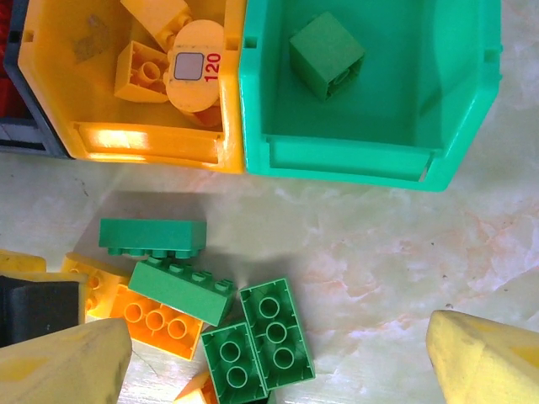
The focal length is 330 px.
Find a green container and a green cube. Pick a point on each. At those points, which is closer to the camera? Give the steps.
Green container: at (401, 126), depth ≈ 22.5 cm
Green cube: at (326, 55), depth ≈ 20.2 cm
Compare the depths: 20.2 < 22.5
Closer to the camera: green cube
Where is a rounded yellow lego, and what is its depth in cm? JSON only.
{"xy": [191, 77], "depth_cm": 21.1}
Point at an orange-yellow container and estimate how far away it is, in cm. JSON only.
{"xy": [73, 39], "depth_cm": 19.9}
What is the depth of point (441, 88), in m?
0.188
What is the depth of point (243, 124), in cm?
18.0
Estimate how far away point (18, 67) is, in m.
0.178
